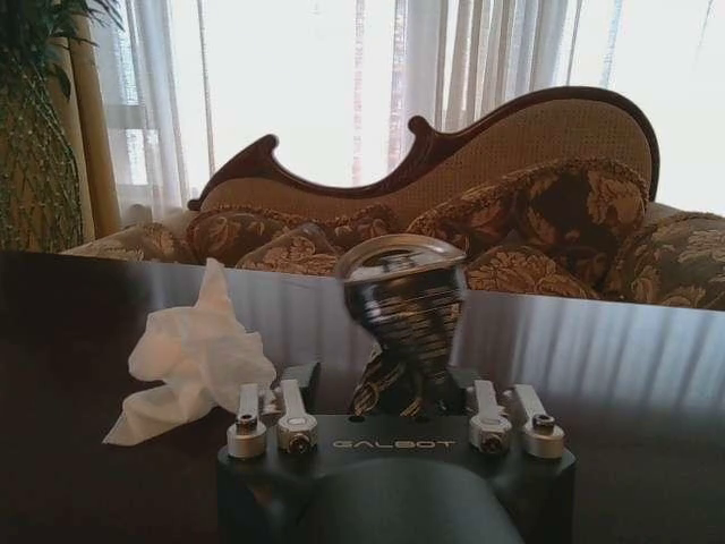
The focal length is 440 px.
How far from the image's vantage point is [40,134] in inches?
65.38

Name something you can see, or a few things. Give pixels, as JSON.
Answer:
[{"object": "can", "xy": [403, 306]}]

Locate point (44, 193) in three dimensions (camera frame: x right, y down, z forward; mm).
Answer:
(-1249, -319, 1747)

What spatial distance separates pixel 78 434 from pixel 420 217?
4.081 ft

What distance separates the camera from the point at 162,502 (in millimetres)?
182

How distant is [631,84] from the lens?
1912 millimetres

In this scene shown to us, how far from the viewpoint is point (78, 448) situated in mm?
210

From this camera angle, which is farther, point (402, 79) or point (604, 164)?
point (402, 79)

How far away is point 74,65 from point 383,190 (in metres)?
1.701

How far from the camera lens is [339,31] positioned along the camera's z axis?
79.21 inches

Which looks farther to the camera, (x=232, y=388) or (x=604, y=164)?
(x=604, y=164)

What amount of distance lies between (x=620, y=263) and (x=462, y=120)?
3.597ft

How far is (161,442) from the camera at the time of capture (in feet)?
0.705

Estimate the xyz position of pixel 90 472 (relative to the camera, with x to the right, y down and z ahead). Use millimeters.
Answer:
(-120, 89, 197)

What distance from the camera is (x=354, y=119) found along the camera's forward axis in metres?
2.120

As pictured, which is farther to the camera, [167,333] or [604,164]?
[604,164]

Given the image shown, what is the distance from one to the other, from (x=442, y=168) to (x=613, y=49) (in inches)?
41.32

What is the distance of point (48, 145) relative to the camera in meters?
1.684
